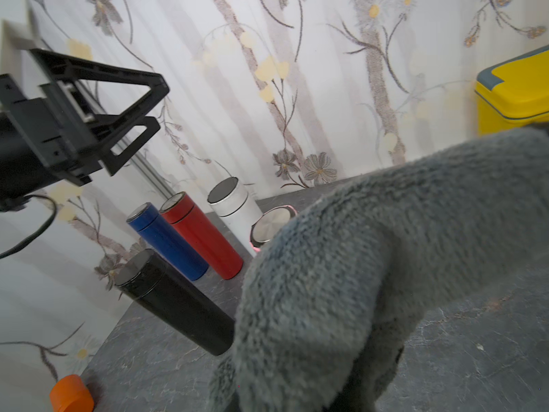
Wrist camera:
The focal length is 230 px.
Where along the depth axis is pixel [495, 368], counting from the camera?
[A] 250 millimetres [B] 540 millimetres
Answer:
[A]
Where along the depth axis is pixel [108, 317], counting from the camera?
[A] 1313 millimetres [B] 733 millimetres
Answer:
[B]
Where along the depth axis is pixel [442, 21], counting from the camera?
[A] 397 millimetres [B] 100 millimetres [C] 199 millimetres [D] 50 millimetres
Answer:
[A]
